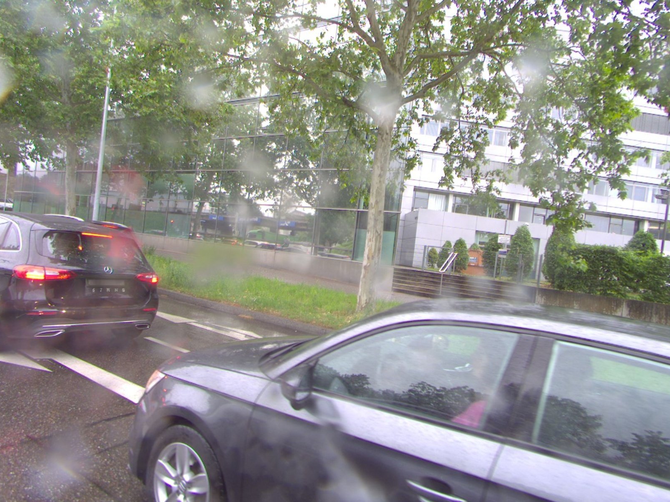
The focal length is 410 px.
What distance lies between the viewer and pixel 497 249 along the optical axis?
75.2 ft

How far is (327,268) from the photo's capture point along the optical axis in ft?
70.5

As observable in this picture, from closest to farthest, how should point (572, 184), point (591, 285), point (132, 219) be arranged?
point (572, 184), point (591, 285), point (132, 219)

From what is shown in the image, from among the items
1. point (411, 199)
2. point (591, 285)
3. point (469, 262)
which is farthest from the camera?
point (411, 199)

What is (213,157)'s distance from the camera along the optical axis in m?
38.8

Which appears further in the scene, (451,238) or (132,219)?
(132,219)

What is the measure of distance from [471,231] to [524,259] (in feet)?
60.6

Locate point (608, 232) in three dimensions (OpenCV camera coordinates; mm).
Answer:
(30920, -1987, 45756)

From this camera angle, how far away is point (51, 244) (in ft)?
15.2

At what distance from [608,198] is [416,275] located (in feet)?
119

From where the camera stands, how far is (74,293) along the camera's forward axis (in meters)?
4.79

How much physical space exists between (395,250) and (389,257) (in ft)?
1.68

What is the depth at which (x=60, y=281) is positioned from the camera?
15.0 ft

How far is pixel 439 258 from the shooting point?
106 feet

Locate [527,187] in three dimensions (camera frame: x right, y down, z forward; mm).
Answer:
(3974, -1269, 8420)

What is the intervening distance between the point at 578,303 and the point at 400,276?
7.71 metres

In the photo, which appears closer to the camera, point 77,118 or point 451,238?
point 77,118

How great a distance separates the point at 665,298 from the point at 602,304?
6.15 feet

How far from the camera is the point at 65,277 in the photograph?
4643 millimetres

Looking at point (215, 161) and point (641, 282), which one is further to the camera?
point (215, 161)

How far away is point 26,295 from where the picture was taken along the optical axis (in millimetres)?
4479

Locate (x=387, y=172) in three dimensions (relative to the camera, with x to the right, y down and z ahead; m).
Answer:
(1.29, -1.82, 10.02)

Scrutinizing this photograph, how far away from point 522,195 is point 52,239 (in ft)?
151
